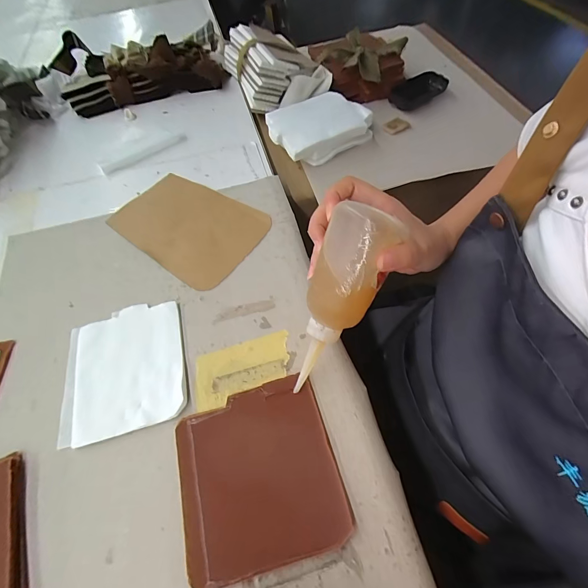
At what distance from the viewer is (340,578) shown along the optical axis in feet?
0.804

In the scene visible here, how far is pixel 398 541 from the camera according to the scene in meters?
0.252

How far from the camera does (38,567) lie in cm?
26.1

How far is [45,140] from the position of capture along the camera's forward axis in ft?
1.874

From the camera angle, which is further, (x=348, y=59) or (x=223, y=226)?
(x=348, y=59)

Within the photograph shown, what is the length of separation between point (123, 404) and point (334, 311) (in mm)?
220

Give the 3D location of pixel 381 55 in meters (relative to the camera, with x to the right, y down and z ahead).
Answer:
(0.150, -0.411, 0.579)

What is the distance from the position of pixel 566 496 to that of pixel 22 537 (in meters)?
0.409

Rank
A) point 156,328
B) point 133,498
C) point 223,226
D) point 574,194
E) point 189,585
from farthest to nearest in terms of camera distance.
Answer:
point 223,226, point 156,328, point 133,498, point 189,585, point 574,194

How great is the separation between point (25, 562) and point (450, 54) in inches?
36.61

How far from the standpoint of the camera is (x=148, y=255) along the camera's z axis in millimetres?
418

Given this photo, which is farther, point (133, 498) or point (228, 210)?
point (228, 210)

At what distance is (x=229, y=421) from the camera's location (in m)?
0.303

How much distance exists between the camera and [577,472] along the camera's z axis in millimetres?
216

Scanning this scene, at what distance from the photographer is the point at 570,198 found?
22.6 centimetres

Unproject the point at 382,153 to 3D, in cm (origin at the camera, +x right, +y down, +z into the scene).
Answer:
(14.7, -23.4, 55.7)

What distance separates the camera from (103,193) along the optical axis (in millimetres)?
479

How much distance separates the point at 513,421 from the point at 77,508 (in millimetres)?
364

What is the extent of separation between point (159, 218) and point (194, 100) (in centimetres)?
28.9

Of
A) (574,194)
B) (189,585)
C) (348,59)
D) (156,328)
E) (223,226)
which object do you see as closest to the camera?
(574,194)

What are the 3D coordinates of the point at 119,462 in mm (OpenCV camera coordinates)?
(-155, 150, 299)

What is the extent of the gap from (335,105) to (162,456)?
0.536 m

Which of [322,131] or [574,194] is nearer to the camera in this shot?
[574,194]
